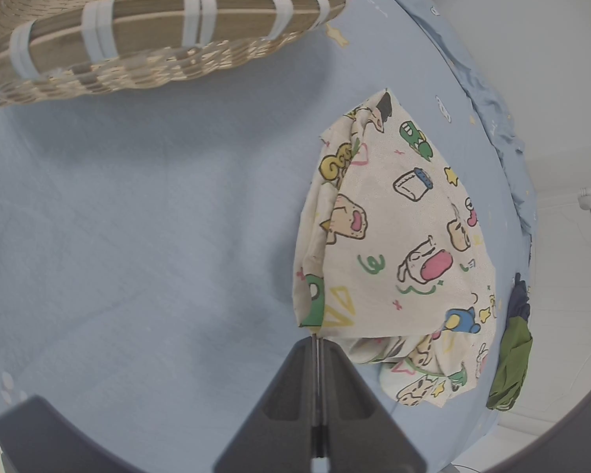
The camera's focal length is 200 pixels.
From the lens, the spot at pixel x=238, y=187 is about 112 mm away.
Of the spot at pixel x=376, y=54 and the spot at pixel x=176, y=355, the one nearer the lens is the spot at pixel x=176, y=355.
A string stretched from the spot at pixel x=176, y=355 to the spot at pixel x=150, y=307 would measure 29 mm.
